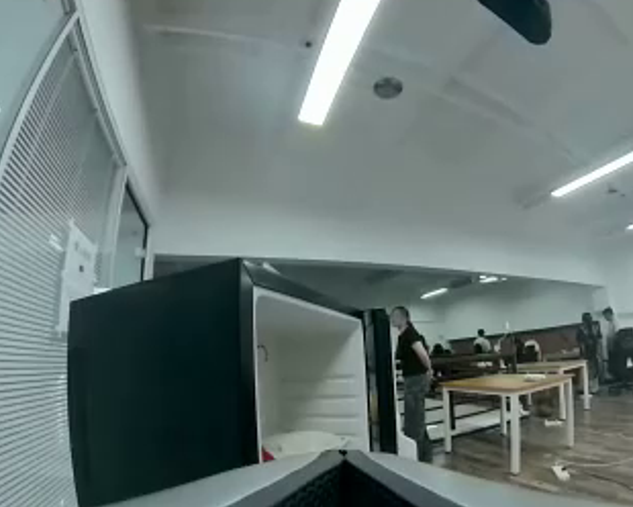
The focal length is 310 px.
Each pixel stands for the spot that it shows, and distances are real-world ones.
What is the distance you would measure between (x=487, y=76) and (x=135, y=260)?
3.645 meters

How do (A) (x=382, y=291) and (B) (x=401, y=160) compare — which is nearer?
(B) (x=401, y=160)

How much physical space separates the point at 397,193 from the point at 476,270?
1521 mm

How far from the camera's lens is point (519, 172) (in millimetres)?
3786

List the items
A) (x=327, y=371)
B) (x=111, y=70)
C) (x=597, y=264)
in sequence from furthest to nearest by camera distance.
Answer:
1. (x=597, y=264)
2. (x=111, y=70)
3. (x=327, y=371)

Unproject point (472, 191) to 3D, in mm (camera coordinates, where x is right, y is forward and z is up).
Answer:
(2207, 4127, 941)

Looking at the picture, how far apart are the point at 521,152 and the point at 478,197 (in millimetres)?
921

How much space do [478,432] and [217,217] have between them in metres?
3.997

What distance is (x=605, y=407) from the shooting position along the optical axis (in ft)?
10.269

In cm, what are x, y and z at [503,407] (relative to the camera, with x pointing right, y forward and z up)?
(230.0, 309.4, -184.6)

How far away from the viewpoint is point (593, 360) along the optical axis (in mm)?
4187

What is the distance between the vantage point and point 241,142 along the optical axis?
3.256m

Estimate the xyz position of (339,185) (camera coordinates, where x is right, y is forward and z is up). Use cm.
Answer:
(26.4, 356.4, 79.3)

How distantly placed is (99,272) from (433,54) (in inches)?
121.22

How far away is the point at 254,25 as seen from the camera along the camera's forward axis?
2.155 m

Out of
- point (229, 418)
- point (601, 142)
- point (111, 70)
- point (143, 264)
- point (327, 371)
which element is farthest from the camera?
point (601, 142)

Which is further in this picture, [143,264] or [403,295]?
[403,295]

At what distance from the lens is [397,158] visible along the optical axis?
11.961 feet

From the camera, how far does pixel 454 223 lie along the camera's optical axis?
154.64 inches

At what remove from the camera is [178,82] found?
2.480m

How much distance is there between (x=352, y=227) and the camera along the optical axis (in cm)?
347.7

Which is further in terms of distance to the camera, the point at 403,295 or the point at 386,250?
the point at 403,295

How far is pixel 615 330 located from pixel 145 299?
22.937 feet
